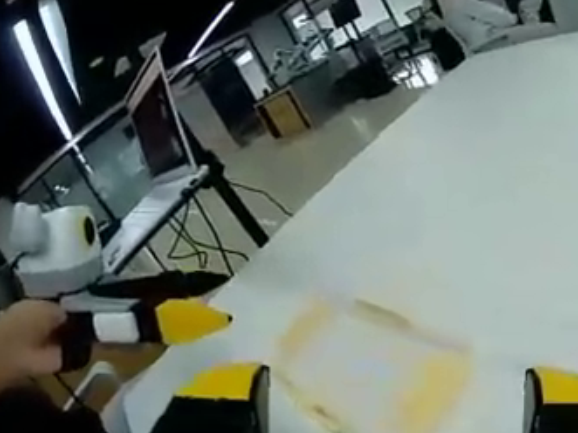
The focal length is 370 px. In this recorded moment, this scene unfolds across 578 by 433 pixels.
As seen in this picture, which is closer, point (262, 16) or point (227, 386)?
point (227, 386)

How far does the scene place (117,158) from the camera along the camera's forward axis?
513.2 cm

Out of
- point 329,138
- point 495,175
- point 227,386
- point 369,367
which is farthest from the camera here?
point 329,138

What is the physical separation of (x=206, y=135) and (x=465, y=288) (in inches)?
227.08

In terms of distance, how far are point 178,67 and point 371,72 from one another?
10.376 feet

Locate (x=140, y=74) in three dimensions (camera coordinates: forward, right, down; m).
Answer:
(0.691, -0.331, -0.283)

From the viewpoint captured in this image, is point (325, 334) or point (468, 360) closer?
point (468, 360)

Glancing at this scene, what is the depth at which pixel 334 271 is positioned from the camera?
0.425 m

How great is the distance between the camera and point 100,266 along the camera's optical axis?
0.305 meters

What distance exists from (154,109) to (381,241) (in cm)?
52.1

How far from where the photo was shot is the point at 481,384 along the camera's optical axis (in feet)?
0.660

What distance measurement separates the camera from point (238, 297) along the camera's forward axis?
1.704 ft

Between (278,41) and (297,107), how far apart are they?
5.299 feet

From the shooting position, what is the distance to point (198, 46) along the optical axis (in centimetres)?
530.7

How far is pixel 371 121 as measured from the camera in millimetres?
3393

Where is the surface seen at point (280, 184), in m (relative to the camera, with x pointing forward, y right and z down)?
(3.303, -0.081, -0.286)

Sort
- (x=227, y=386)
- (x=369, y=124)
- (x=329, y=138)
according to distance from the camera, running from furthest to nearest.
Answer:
(x=329, y=138) → (x=369, y=124) → (x=227, y=386)

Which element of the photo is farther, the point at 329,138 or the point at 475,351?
the point at 329,138

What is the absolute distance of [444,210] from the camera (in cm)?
39.1

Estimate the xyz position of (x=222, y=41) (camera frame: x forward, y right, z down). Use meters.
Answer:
(5.271, -1.187, -2.685)

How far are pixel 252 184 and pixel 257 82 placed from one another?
2379 mm

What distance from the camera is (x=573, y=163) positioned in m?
0.303

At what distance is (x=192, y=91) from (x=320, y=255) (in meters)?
5.721
